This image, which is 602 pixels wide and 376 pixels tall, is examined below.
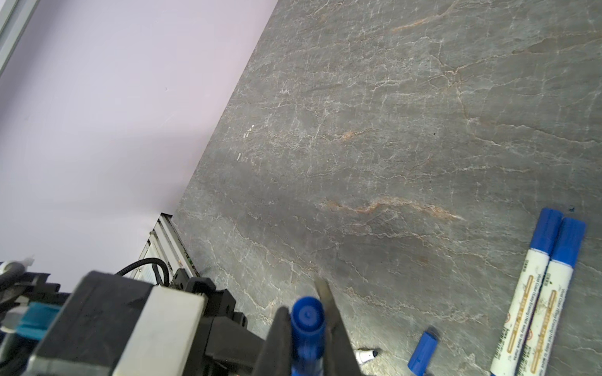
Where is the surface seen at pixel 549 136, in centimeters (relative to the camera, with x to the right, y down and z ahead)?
(22.8, -4.4, 23.2)

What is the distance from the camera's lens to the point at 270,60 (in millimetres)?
595

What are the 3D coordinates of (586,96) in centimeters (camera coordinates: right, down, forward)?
(25.3, -7.7, 22.2)

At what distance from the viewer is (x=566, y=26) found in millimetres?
244

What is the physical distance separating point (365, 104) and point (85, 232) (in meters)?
0.691

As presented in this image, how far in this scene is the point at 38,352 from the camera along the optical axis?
0.283ft

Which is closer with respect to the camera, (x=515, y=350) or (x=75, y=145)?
(x=515, y=350)

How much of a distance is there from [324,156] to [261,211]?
0.149m

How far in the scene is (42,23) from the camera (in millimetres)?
469

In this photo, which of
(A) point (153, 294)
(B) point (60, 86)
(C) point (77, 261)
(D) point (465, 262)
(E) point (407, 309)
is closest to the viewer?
(A) point (153, 294)

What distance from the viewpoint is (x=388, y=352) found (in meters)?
0.272

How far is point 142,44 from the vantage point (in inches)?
22.01

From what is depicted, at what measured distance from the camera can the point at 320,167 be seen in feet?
1.312

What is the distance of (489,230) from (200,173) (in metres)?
0.596

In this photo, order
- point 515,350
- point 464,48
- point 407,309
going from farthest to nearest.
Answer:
point 464,48 > point 407,309 > point 515,350

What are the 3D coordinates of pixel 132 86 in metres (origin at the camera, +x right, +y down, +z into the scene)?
(-0.374, -0.213, 0.576)

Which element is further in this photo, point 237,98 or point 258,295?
point 237,98

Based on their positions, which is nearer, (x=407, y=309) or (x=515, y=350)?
(x=515, y=350)

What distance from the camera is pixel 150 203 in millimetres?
687

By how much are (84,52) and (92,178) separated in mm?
251

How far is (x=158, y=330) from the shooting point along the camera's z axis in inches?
3.88

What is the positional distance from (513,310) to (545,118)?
0.545ft

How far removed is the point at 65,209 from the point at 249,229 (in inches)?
17.84
